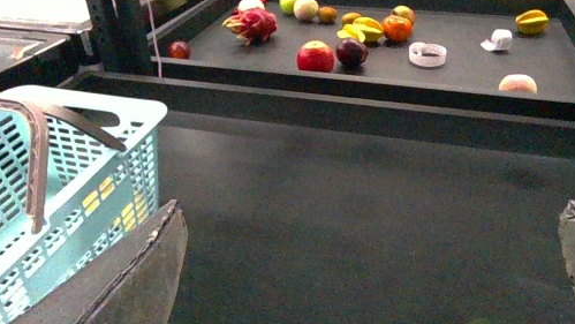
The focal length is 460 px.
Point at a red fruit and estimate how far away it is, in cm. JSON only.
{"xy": [315, 57], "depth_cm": 113.9}
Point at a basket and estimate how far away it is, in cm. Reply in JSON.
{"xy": [86, 194], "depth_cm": 48.4}
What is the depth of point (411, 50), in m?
1.240
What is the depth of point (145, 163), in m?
0.601
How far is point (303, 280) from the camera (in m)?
0.618
